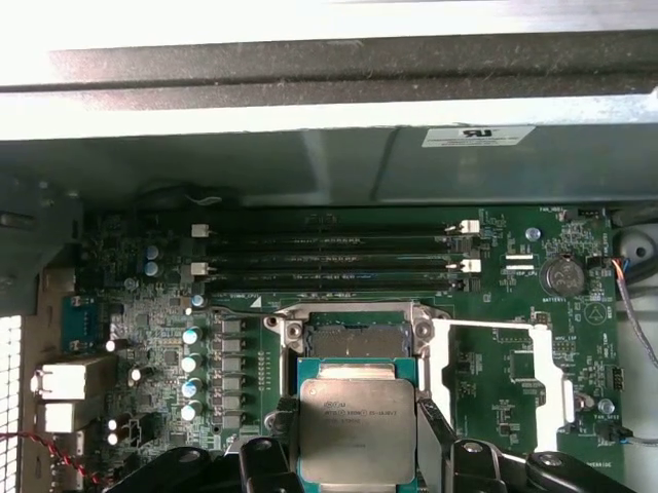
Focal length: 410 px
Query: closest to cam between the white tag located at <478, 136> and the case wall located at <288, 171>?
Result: the white tag
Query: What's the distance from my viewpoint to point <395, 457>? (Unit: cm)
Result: around 14.5 cm
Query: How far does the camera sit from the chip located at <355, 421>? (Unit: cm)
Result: around 14.6 cm
